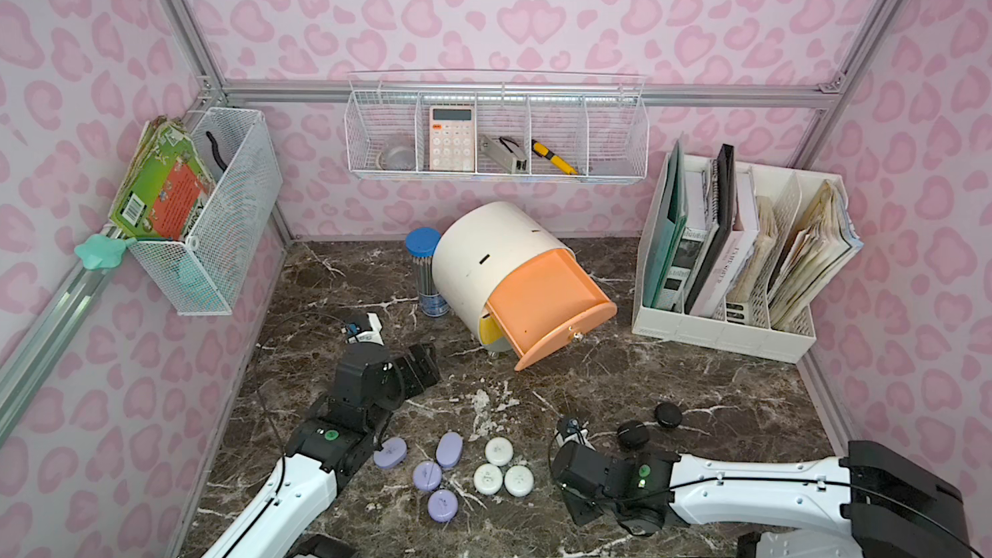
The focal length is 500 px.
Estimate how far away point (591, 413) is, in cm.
94.2
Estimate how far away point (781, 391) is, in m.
0.965
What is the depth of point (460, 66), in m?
0.954
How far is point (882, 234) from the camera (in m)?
0.909
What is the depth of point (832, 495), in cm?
45.5
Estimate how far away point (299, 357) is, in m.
1.027
